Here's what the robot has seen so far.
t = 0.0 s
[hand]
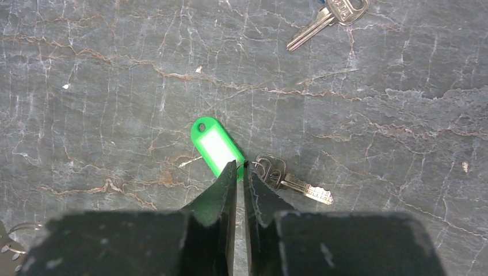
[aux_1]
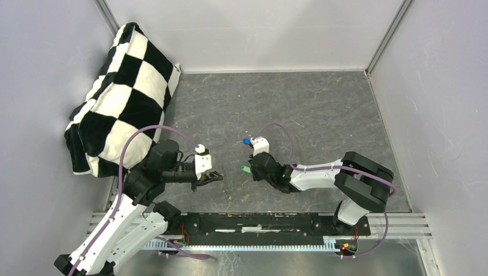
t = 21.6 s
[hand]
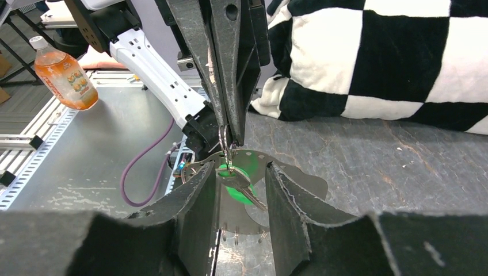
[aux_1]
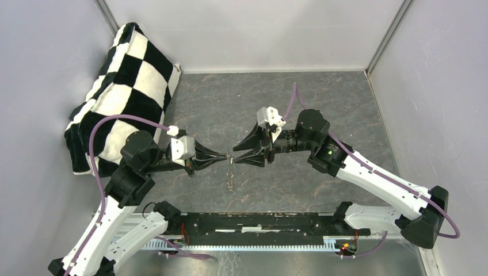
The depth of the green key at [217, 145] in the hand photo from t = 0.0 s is 6.3 inches.
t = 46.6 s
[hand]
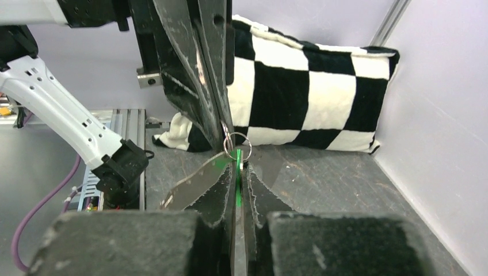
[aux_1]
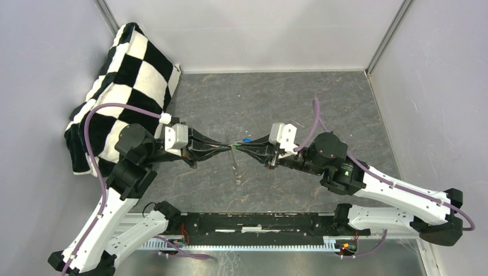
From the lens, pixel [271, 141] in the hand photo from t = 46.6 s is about 26.8 inches away.
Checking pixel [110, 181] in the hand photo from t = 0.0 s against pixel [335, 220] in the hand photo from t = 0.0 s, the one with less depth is pixel [335, 220] in the hand photo from t = 0.0 s.
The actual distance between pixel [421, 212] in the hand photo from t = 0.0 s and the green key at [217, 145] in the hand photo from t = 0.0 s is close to 5.0 inches.
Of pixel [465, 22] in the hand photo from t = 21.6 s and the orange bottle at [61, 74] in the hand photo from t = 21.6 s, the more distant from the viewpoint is the orange bottle at [61, 74] in the hand photo from t = 21.6 s.
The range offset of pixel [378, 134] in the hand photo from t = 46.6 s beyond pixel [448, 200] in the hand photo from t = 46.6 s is 7.6 inches.
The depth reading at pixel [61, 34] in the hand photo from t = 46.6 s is 22.4 inches.
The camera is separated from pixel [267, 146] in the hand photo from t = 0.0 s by 6.3 inches.
